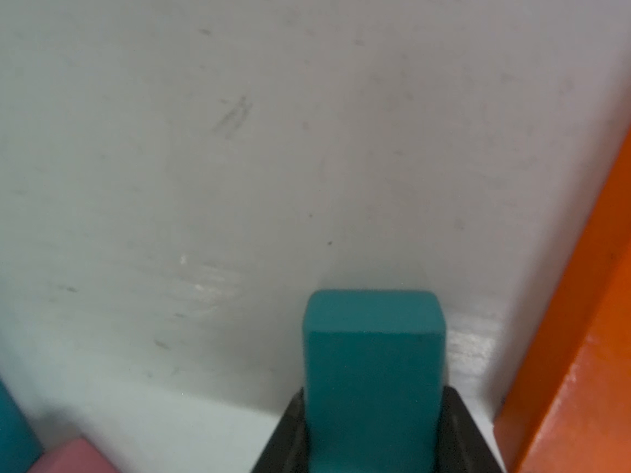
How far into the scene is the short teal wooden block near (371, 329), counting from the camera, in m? 0.073
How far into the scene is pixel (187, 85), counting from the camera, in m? 0.074
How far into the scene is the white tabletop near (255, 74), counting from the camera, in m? 0.071
